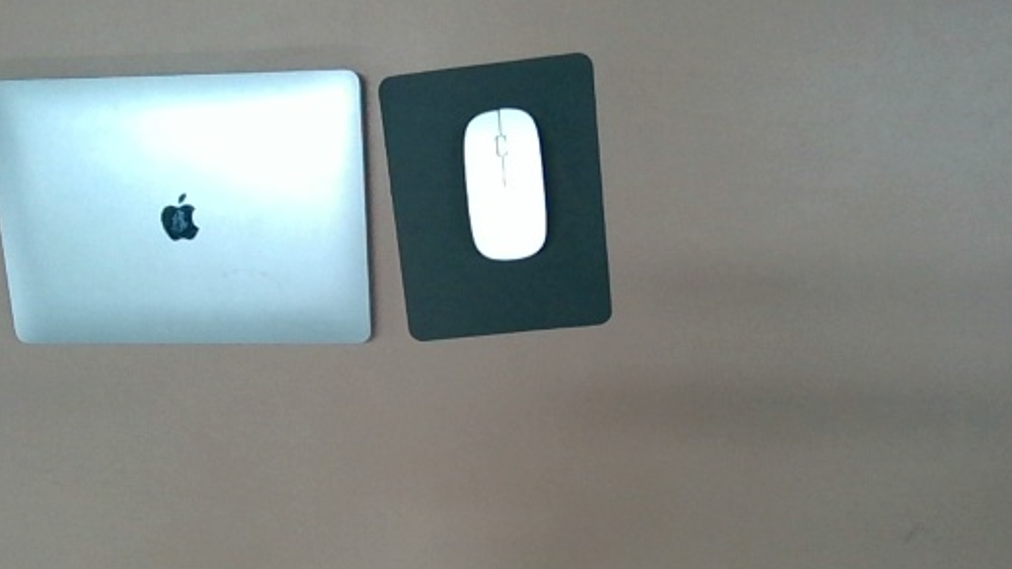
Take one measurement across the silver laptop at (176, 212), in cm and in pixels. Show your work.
Real span ≈ 21.0 cm
Opposite edges: (172, 77), (180, 342)
Span in the image = √((180 − 172)² + (342 − 77)²) = 265 px
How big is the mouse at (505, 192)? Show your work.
Real span ≈ 11.4 cm
Opposite edges: (500, 108), (510, 259)
Span in the image = √((510 − 500)² + (259 − 108)²) = 151 px
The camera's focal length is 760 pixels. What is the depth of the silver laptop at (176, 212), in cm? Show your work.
Distance = focal length × real span / span in the image = 760 × 21.0 / 265 = 60.2 cm
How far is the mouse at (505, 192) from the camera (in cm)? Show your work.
Distance = focal length × real span / span in the image = 760 × 11.4 / 151 = 57.4 cm
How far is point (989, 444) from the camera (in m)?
0.613
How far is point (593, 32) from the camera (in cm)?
56.7
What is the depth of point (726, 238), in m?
0.592
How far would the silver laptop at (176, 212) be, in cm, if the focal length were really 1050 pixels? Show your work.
Distance = focal length × real span / span in the image = 1050 × 21.0 / 265 = 83.2 cm
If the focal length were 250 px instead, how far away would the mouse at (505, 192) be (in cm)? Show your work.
Distance = focal length × real span / span in the image = 250 × 11.4 / 151 = 18.9 cm
